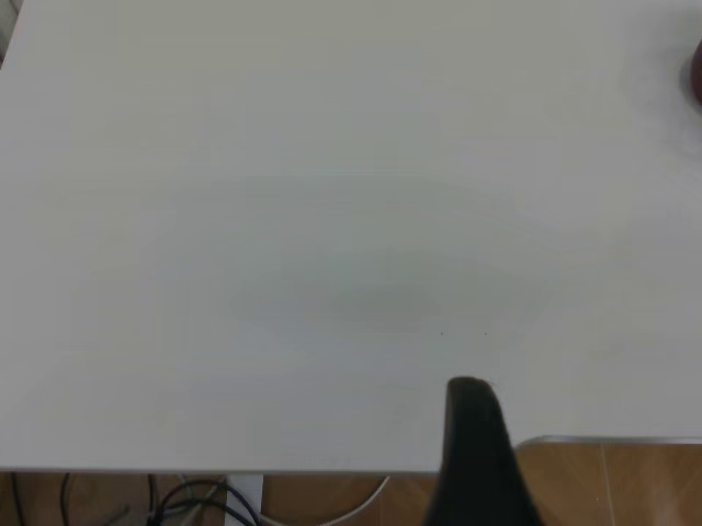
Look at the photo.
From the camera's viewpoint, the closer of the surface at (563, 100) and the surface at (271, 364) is the surface at (271, 364).
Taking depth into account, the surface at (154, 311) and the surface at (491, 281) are 25.5 centimetres apart.
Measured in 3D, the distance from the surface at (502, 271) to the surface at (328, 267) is 13.3 centimetres.
